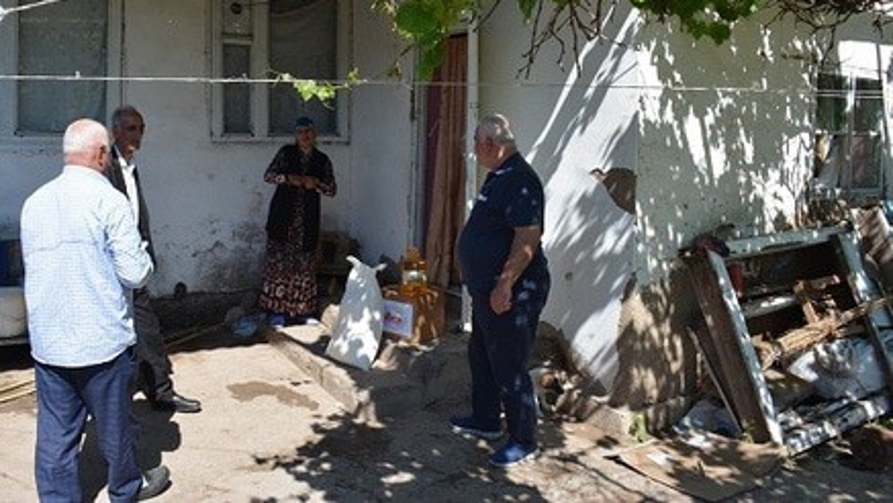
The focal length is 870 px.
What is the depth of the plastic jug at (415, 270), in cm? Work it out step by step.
Edges: (416, 247), (412, 294)
Physical size ≈ 33.4 cm
Size in pixels = √((416 − 412)² + (294 − 247)²) = 47 px
Distance from the camera = focal length × physical size / size in pixels = 870 × 33.4 / 47 = 618.3 cm
